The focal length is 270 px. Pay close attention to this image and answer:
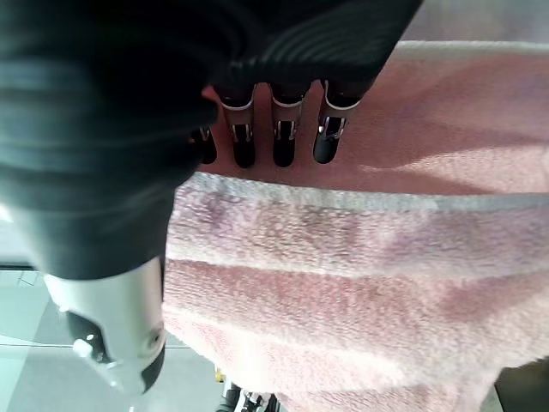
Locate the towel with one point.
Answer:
(360,284)

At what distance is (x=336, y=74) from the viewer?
77 mm

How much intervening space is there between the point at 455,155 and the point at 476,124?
0.022 m

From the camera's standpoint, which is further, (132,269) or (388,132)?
(388,132)

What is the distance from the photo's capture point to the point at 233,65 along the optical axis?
64 mm

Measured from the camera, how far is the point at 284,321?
0.112m

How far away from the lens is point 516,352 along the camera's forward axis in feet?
0.356

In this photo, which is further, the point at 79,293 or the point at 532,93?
the point at 532,93

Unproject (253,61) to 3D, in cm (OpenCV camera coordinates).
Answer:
(-0.2, -3.8, 6.5)

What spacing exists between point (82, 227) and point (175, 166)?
2.2cm

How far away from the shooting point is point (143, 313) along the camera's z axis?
0.244 feet

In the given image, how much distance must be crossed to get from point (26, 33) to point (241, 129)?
0.084 meters

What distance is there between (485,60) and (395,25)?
0.357ft

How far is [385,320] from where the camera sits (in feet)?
0.358

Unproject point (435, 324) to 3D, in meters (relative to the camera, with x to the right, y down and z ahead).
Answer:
(0.070, 0.042, 0.109)

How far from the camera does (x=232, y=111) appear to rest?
10.6 cm

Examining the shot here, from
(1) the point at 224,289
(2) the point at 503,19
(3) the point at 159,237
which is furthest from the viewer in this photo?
(2) the point at 503,19

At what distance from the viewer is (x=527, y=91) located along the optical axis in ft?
0.434
